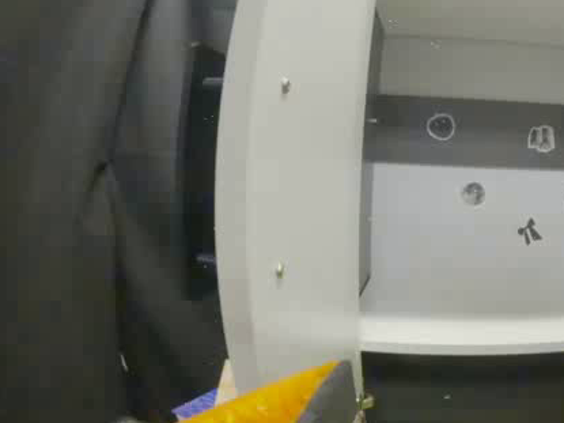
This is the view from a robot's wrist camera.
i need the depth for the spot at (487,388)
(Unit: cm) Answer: 56.7
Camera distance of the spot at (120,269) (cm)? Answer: 90.6
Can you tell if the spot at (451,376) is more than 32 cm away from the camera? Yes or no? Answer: Yes.
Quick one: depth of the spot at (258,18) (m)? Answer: 0.163
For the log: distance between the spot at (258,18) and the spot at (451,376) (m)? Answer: 0.658
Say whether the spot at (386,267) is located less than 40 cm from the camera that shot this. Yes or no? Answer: No.
